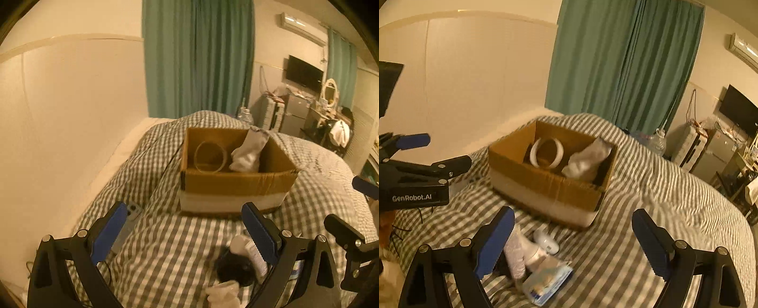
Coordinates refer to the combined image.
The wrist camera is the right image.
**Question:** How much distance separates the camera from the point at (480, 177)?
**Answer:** 497 mm

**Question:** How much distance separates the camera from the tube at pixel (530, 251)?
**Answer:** 220 mm

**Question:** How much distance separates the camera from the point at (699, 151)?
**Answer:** 1546 mm

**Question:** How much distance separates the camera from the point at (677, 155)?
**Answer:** 1768 mm

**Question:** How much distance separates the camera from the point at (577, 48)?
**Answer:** 1133 mm

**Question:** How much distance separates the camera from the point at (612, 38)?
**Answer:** 1469 mm

